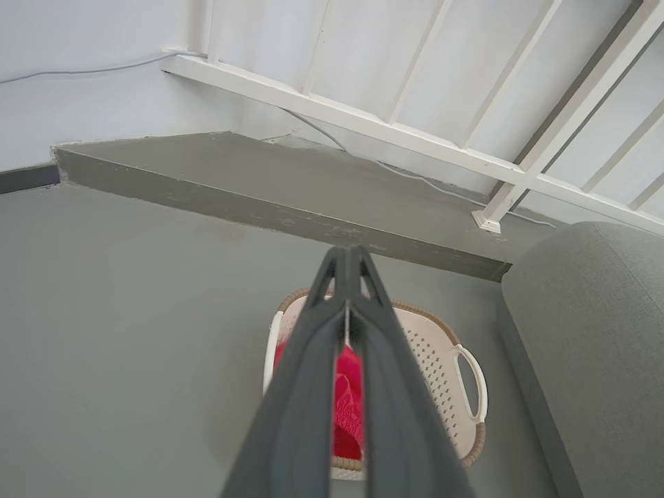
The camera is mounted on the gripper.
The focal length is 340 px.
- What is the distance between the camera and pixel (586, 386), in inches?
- 19.2 inches
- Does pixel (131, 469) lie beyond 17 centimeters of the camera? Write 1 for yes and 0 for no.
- 1
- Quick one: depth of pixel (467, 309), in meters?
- 0.793 meters
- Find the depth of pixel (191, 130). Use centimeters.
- 80.0 centimeters
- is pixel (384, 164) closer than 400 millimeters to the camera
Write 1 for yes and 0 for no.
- 0
